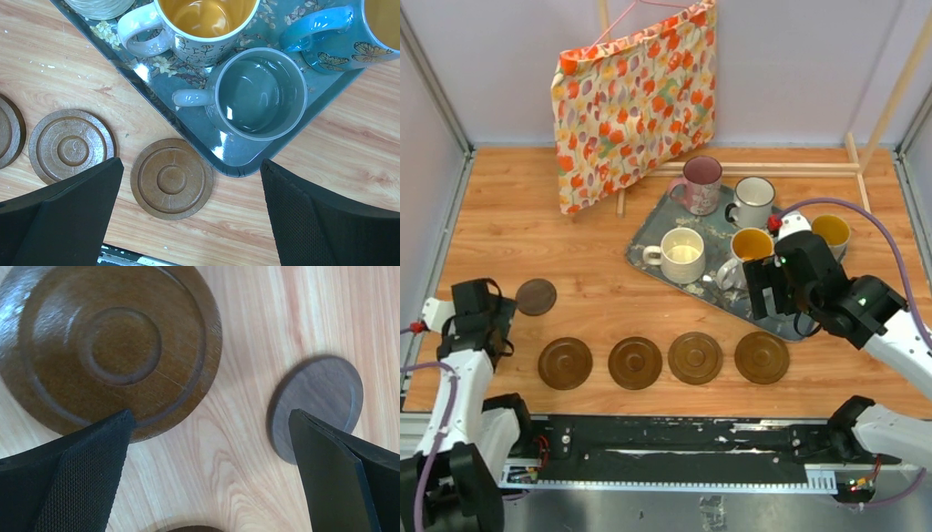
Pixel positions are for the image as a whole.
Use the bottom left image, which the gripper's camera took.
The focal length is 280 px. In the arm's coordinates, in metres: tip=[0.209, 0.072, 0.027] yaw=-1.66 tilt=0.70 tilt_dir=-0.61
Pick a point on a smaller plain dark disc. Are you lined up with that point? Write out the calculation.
Smaller plain dark disc: at (318, 399)
Where the gripper would land, going straight down: (197, 403)
Gap right in the image ≈ 0.097 m
Gap up in the image ≈ -0.011 m
Image right, in the arm's axes = (cos(yaw), sin(yaw)) = (cos(-1.66), sin(-1.66)) = (-0.089, -0.996)
Image up, in the arm's axes = (-sin(yaw), cos(yaw)) = (0.996, -0.089)
Move = gap right × image right + gap up × image up = 0.097 × (-0.089, -0.996) + (-0.011) × (0.996, -0.089) = (-0.020, -0.096) m
Goal = tip + move = (0.209, 0.072) + (-0.020, -0.096) = (0.189, -0.024) m
Distance to move = √((-0.020)² + (-0.096)²) = 0.098 m
Lined up (within 0.02 m)? 0.098 ≥ 0.02, so no
